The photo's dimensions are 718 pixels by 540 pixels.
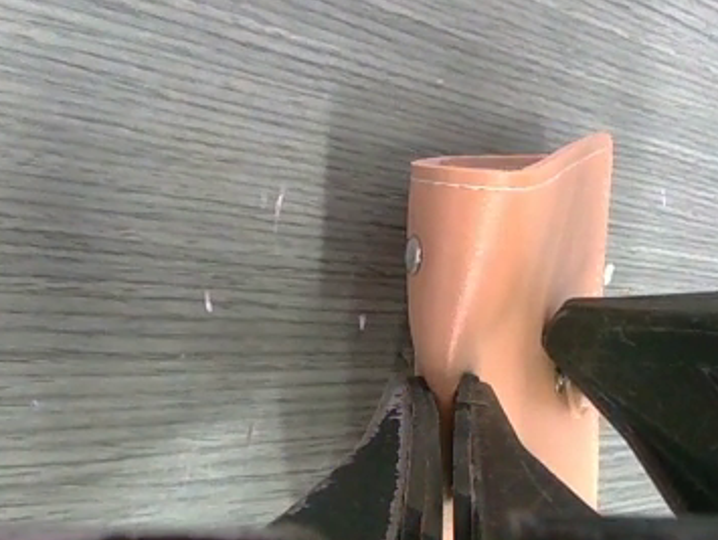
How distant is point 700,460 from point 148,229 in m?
0.11

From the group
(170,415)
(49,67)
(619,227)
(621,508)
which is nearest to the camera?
(49,67)

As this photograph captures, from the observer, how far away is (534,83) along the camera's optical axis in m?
0.18

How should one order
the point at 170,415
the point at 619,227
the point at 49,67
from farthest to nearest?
the point at 619,227 → the point at 170,415 → the point at 49,67

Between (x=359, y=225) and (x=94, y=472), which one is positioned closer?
(x=94, y=472)

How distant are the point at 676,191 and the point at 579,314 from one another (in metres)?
0.09

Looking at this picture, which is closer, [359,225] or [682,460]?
[682,460]

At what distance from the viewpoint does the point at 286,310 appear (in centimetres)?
15.9

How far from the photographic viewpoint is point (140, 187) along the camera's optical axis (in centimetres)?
14.0

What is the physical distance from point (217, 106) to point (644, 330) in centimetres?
8.6

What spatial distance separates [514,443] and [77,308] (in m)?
0.08

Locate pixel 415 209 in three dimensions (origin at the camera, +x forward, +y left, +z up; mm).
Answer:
(137, -10, 10)

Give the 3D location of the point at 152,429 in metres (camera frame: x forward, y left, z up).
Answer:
(0.148, 0.037, -0.029)

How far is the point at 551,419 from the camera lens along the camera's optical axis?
0.17 meters

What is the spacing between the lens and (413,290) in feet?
0.45

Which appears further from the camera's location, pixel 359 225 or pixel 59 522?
pixel 359 225

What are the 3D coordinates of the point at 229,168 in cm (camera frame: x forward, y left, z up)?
(14.8, 2.3, 1.8)

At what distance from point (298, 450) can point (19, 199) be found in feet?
0.24

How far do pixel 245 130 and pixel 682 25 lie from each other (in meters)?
0.13

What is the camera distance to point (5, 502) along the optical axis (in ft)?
0.45

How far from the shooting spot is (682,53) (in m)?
0.21

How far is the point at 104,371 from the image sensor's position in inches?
5.57

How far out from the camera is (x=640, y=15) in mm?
200
